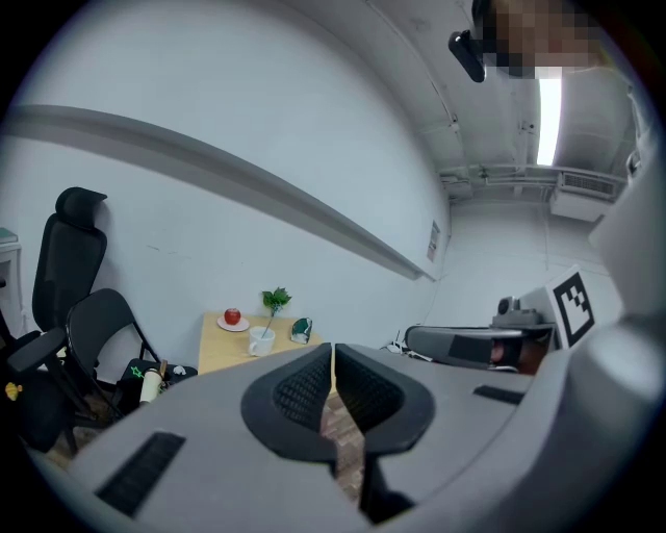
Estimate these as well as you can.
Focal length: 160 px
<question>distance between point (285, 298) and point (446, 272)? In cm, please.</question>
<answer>approximately 281.4 centimetres</answer>
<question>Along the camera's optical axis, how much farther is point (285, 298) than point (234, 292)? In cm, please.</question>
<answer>approximately 16.3 centimetres</answer>
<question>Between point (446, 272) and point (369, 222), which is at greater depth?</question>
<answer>point (446, 272)</answer>
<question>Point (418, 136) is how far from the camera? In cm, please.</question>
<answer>approximately 160.4 centimetres</answer>
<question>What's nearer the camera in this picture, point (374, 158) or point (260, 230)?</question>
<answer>point (260, 230)</answer>
